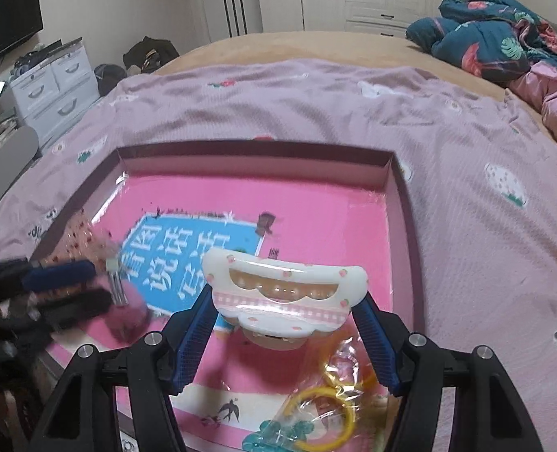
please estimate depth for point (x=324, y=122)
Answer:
0.266m
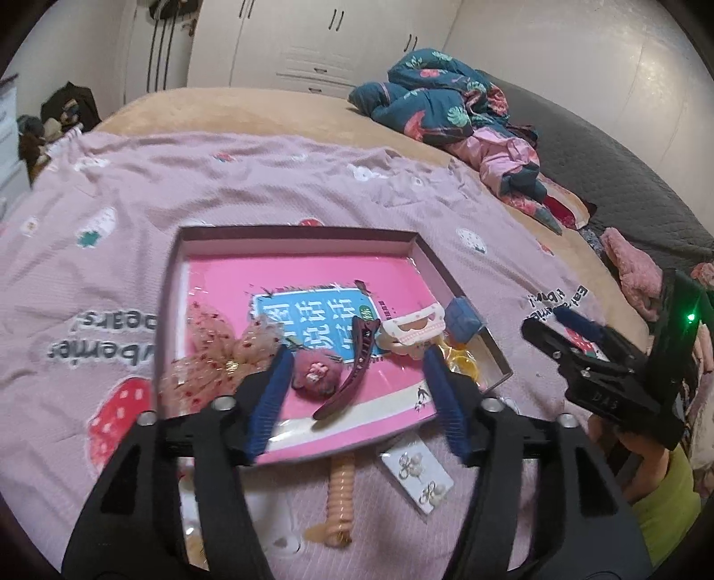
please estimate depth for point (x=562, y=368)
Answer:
0.133m
